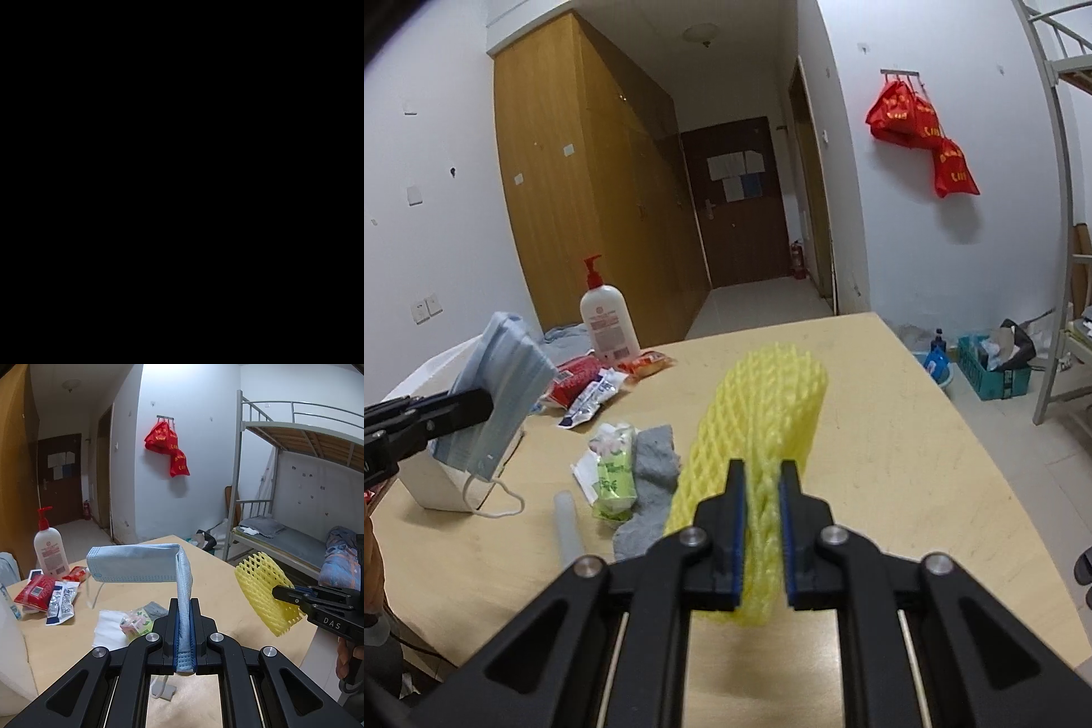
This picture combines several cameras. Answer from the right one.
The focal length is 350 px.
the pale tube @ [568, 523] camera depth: 0.264 meters
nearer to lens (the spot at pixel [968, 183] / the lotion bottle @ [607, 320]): the lotion bottle @ [607, 320]
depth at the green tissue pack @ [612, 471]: 0.270 meters
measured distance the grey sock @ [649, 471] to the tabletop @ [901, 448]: 0.223 meters
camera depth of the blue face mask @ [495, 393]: 0.155 meters
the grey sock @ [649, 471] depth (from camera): 0.277 meters
